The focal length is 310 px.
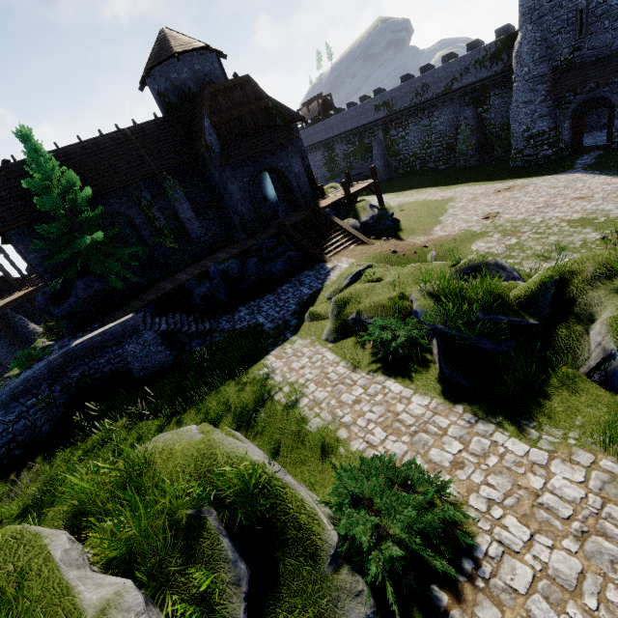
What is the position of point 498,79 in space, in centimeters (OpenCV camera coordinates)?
(1798, -2173, 2928)

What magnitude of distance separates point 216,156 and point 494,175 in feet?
81.9

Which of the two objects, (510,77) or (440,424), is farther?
(510,77)

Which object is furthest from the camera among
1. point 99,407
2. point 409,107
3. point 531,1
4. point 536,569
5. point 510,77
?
point 409,107

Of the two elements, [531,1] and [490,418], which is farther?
[531,1]

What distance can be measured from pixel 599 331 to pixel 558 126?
29.3 m

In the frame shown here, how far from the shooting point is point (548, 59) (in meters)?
24.0

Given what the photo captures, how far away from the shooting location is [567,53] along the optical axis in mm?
23062

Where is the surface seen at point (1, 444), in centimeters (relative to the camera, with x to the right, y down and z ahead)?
(-1044, 460, 1048)

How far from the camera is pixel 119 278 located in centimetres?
1833

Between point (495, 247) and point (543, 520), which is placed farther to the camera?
point (495, 247)

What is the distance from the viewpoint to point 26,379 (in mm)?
11648

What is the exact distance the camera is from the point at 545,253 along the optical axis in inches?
581

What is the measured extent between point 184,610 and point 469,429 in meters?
5.34

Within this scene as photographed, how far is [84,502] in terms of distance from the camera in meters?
4.73

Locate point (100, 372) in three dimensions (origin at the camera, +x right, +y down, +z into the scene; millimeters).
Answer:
(-8897, 2704, 13211)

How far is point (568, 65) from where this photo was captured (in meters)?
23.3

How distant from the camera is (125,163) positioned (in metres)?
19.8

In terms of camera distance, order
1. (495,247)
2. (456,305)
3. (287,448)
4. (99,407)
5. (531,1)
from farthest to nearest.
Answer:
(531,1), (495,247), (99,407), (287,448), (456,305)

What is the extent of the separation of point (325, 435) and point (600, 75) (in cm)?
3157

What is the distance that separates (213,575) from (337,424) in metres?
4.16

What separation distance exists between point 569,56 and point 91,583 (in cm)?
3655

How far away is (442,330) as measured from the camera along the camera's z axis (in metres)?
7.24
